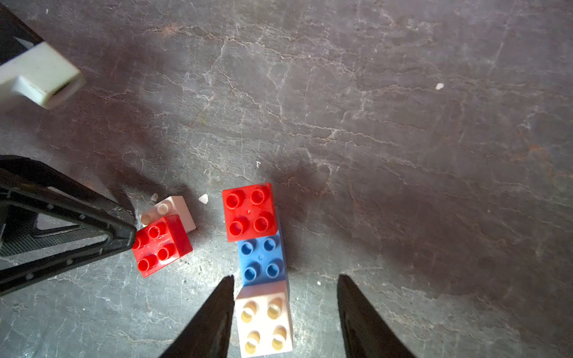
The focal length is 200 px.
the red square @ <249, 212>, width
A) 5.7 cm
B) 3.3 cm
B) 3.3 cm
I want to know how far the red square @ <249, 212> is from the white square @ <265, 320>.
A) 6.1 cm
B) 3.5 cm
A) 6.1 cm
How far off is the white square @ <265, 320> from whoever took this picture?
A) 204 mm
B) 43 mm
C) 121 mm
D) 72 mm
C) 121 mm
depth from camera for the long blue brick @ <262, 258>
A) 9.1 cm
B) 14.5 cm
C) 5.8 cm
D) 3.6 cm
B) 14.5 cm
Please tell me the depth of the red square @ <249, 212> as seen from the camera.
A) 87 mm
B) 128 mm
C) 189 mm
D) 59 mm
B) 128 mm
